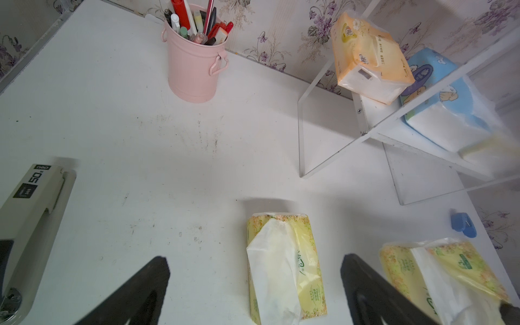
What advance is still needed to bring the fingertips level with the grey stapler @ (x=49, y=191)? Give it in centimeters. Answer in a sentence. Along the tool axis, the grey stapler @ (x=49, y=191) sits beyond the tool tip by 10.6 cm.
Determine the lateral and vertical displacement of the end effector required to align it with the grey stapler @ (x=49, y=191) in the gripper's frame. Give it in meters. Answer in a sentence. Aligning the claw with the grey stapler @ (x=49, y=191) in the gripper's frame takes 0.234 m to the left and 0.034 m down.
